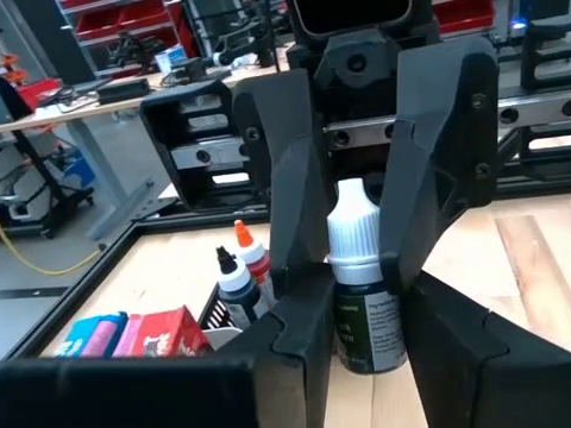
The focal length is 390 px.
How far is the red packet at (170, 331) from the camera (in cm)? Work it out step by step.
Physical size: about 4.1 cm
Endpoints: (137, 333), (200, 330)
Apparent size = sqrt((200 - 137)^2 + (333 - 330)^2) = 63 px
Depth = focal length * physical size / apparent size = 390 * 4.1 / 63 = 25.4 cm
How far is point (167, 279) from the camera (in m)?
0.51
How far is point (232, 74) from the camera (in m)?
1.79
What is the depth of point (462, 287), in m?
0.39
